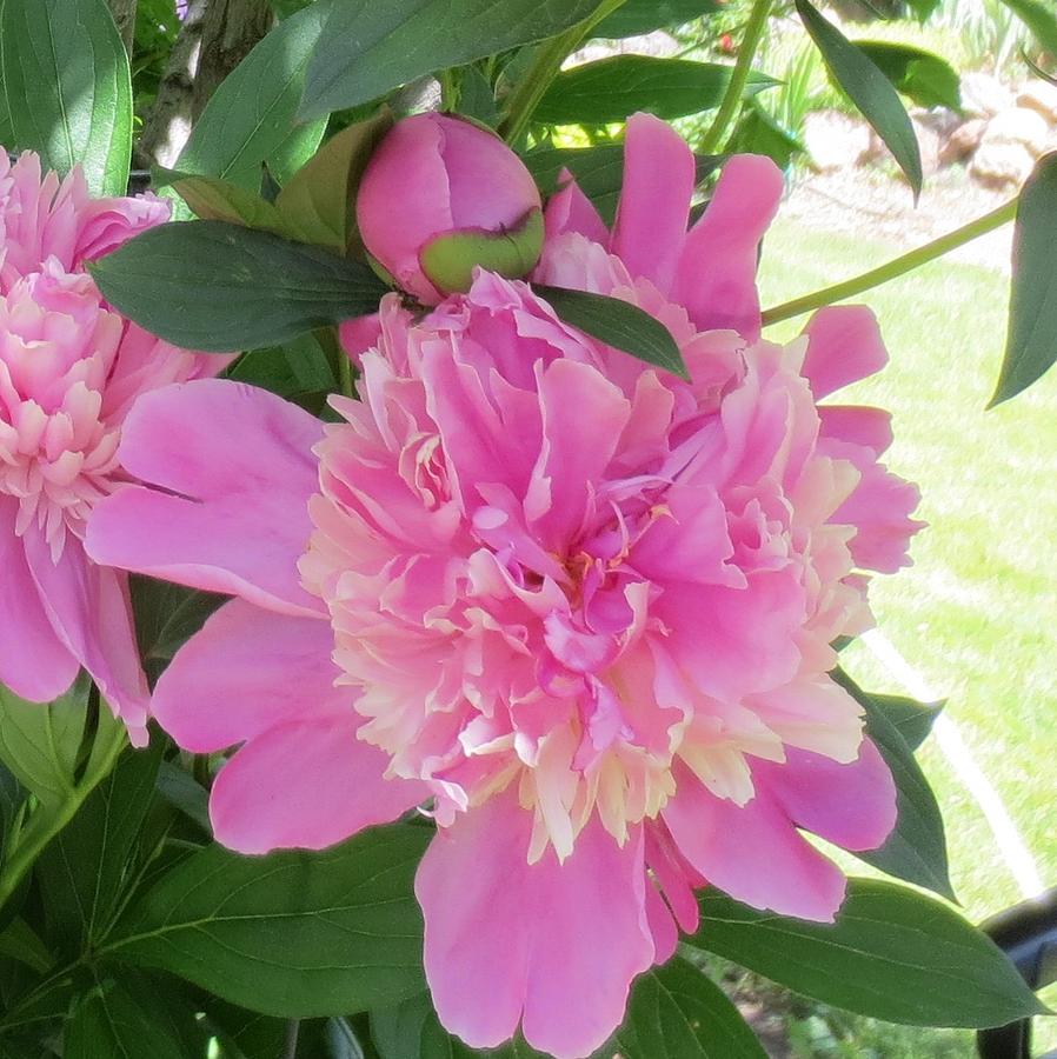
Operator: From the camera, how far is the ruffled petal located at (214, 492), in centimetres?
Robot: Somewhere near 33.7 cm.
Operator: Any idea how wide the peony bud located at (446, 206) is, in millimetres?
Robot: Maybe 34 mm.
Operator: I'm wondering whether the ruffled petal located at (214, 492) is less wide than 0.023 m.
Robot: No.
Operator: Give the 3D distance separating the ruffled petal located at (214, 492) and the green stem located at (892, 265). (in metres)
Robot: It comes to 0.151 m.
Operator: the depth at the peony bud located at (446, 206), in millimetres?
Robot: Somewhere near 321 mm.
